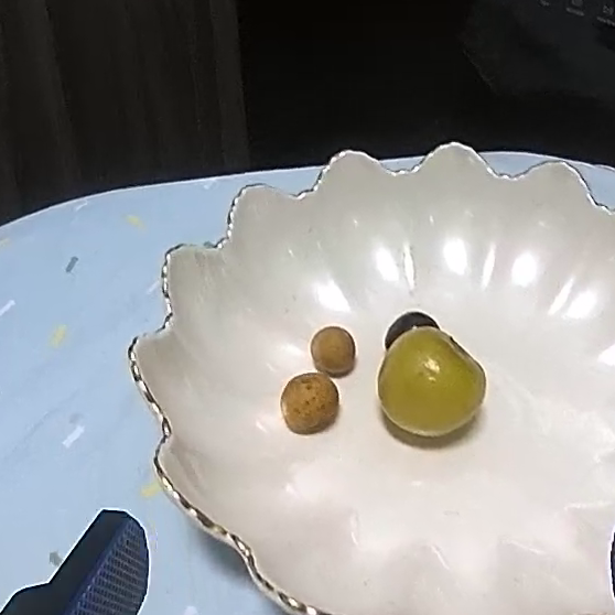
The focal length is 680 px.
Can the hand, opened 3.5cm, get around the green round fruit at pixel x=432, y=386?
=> no
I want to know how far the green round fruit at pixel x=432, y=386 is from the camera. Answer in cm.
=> approx. 28.9cm
